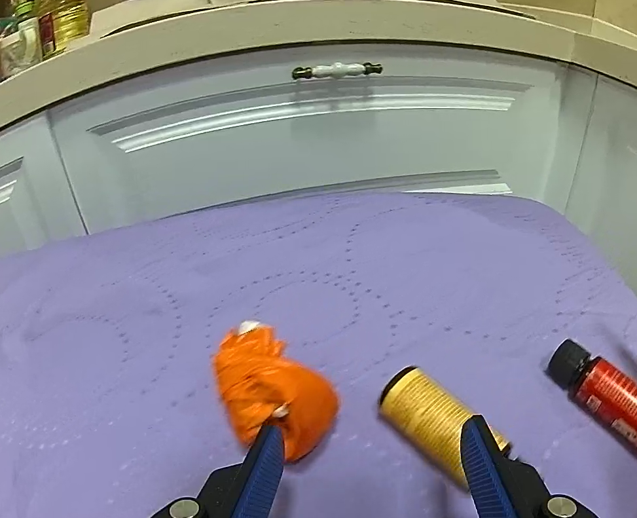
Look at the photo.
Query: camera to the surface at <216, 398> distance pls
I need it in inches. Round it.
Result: 7 in
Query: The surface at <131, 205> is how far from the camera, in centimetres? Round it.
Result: 55 cm
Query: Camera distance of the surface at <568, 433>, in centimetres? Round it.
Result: 14 cm
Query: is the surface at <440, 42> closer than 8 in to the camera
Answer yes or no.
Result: No
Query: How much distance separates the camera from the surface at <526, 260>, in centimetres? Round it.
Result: 25 cm
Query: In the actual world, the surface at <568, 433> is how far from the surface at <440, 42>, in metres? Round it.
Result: 0.54 m
